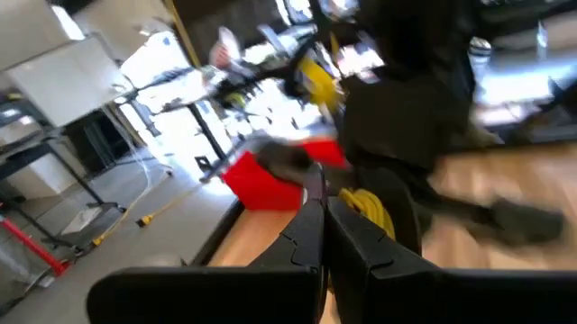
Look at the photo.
Input: Could you estimate how far the surface at (336, 226) is from the camera?
Output: Around 0.3 ft.
Input: depth from camera for the surface at (139, 256)
Output: Depth: 7.3 ft.
Input: Next: the surface at (68, 247) or the surface at (127, 86), which is closer to the camera?
Output: The surface at (68, 247), by the look of it.
Input: what depth is the surface at (247, 15) at
Output: Approximately 10.8 ft.
Input: In this picture, how far from the camera is the surface at (288, 127)?
Output: About 10.8 ft.
Input: the depth at the surface at (75, 21)?
Output: The surface at (75, 21) sits about 11.7 ft away.
Input: Estimate the real-world distance between the surface at (127, 86) and the surface at (75, 21).
Output: Looks like 3.1 ft.
